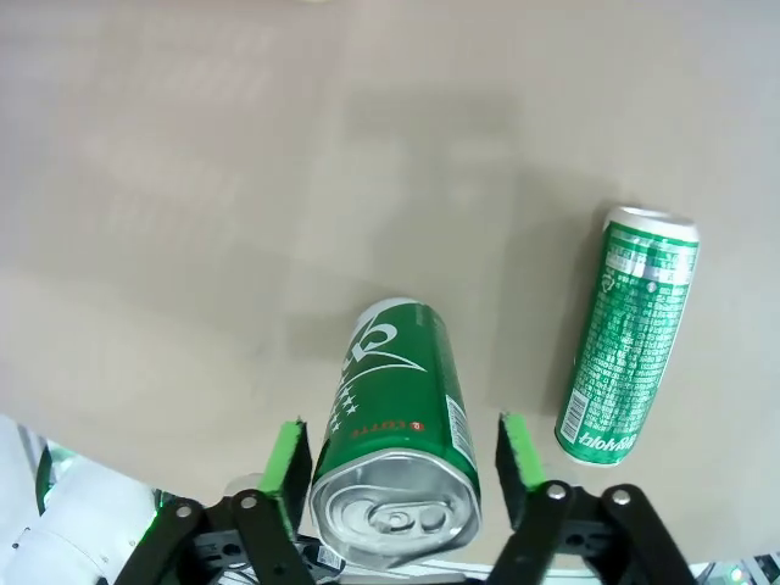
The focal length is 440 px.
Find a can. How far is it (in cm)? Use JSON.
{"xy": [394, 500], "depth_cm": 10.7}
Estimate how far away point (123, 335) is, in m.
0.242
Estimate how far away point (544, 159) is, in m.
0.202
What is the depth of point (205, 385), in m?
0.251
